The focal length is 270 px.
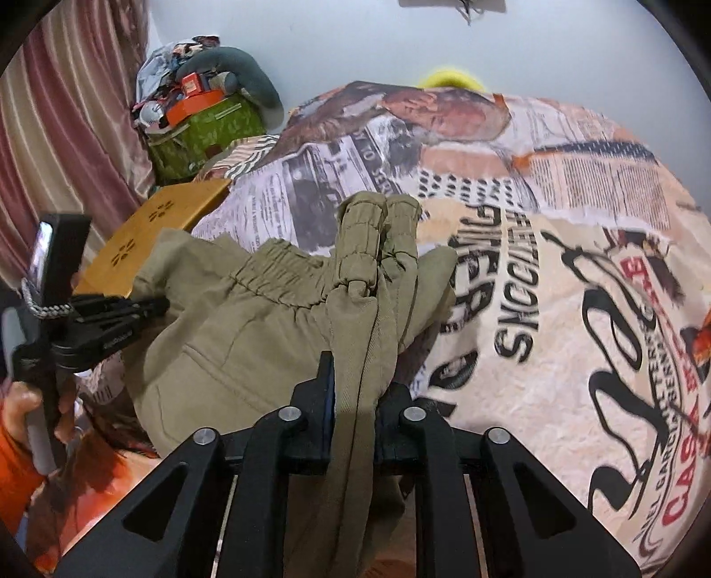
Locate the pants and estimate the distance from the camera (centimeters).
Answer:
(249, 338), 15.2 centimeters

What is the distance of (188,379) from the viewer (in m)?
0.150

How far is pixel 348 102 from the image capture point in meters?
0.376

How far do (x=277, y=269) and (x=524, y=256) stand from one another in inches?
6.81

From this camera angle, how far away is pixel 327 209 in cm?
32.7

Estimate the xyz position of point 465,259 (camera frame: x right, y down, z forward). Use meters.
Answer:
(0.080, -0.024, 0.174)

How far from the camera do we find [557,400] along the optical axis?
9.3cm

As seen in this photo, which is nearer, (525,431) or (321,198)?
(525,431)

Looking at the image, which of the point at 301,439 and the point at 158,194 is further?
the point at 158,194

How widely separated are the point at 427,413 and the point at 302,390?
4.3 centimetres

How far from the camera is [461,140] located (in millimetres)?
298

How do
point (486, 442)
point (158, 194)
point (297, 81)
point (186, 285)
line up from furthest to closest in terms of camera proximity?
point (297, 81)
point (158, 194)
point (186, 285)
point (486, 442)

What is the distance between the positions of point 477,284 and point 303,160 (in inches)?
11.92

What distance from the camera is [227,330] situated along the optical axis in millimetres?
164

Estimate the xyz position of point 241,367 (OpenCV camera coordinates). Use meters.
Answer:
(-0.059, 0.040, 0.141)

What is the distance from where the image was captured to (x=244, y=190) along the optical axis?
0.365 meters

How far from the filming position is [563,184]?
8.72 inches

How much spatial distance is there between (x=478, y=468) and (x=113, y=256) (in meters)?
0.698

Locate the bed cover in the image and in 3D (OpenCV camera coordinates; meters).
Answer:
[578, 289], at (0.139, -0.003, 0.122)
